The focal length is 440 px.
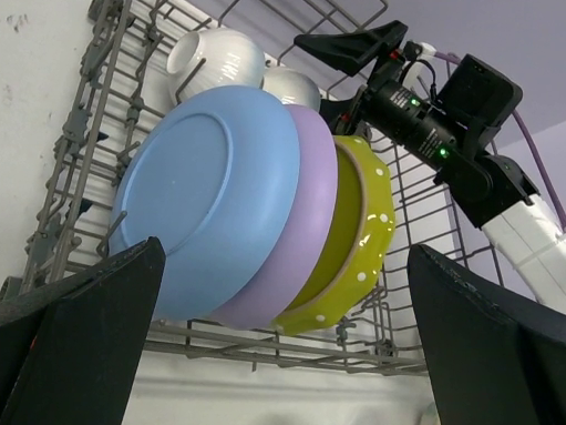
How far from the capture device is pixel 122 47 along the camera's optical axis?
50.4 cm

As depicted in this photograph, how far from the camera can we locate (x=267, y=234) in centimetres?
27.5

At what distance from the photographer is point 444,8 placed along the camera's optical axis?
61.3cm

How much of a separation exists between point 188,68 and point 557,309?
427mm

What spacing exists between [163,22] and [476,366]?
1.900 ft

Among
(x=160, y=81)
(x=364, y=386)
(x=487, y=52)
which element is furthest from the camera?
(x=487, y=52)

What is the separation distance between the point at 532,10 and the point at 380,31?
0.32 metres

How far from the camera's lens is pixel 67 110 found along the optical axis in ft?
1.44

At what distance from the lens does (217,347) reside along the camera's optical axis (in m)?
0.46

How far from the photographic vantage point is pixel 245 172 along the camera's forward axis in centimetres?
28.3

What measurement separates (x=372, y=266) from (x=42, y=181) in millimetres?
306

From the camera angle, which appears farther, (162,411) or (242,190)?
(162,411)

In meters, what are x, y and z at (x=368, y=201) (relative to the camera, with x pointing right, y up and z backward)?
(0.067, 0.009, -0.336)

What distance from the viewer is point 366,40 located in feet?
1.50

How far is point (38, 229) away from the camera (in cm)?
37.9

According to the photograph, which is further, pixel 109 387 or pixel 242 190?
pixel 242 190

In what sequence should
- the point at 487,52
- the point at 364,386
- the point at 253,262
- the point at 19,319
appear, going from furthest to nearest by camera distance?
the point at 487,52, the point at 364,386, the point at 253,262, the point at 19,319

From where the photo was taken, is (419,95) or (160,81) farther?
(160,81)

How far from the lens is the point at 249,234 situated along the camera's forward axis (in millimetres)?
274

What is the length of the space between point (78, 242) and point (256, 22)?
0.43 m

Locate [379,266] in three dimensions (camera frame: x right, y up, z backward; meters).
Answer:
(0.075, -0.042, -0.334)

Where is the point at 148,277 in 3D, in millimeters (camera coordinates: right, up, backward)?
(-43, -21, -141)

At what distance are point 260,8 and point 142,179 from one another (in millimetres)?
384
